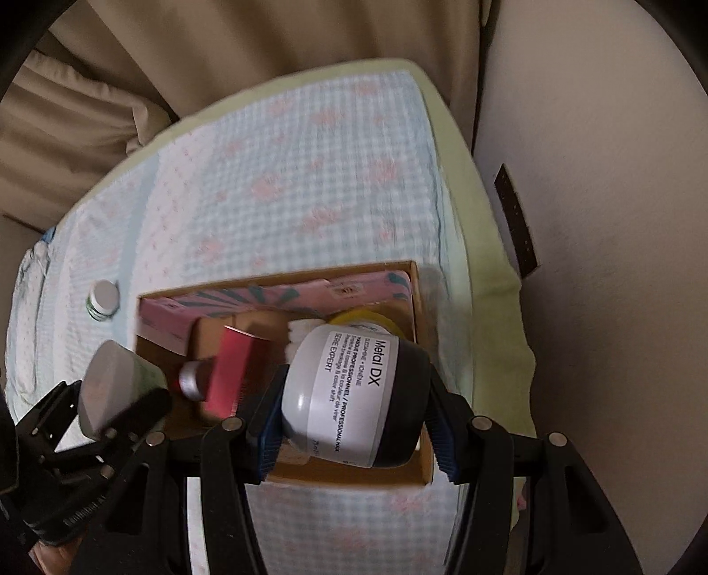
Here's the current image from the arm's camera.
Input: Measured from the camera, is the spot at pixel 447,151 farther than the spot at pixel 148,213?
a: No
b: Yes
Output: a
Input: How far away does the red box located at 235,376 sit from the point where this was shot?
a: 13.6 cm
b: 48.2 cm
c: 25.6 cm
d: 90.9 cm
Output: c
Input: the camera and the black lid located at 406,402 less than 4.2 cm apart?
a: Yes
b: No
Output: b
